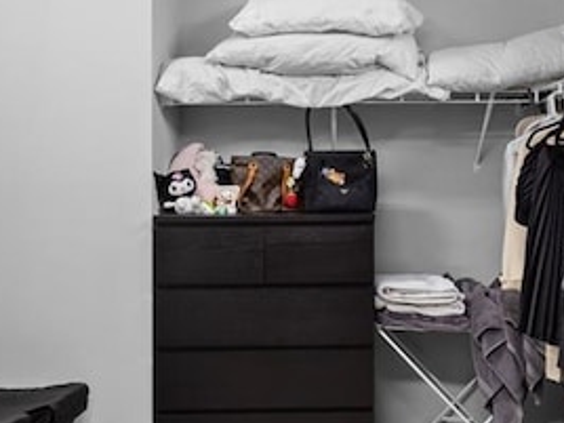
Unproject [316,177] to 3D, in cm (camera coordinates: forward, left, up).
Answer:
(277, -13, 12)

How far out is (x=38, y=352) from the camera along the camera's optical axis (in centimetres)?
283

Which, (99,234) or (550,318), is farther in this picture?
(99,234)

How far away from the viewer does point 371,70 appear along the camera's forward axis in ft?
9.68

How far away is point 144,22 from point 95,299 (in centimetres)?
100

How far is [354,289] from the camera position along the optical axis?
271 cm

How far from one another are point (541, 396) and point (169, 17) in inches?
84.3

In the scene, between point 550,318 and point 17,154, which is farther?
point 17,154

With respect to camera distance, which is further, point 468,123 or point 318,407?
point 468,123

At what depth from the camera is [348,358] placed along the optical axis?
271 centimetres

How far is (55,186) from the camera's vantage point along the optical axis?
2.85 meters

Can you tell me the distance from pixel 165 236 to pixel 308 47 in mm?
863

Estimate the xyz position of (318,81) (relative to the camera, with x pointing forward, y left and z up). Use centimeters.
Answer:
(297, -14, 49)

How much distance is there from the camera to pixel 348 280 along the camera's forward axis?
2.71 m

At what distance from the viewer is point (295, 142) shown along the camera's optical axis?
3.31 metres

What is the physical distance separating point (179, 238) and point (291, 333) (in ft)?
1.68

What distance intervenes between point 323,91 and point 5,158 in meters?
1.17

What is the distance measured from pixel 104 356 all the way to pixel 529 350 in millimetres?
1501

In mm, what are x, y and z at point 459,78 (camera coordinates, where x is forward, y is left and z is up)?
(2934, -679, 502)

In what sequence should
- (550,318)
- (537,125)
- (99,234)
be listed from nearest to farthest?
(550,318), (537,125), (99,234)

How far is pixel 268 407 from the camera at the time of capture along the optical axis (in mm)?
2709

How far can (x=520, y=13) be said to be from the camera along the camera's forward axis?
334 cm

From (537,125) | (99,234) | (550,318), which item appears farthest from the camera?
(99,234)
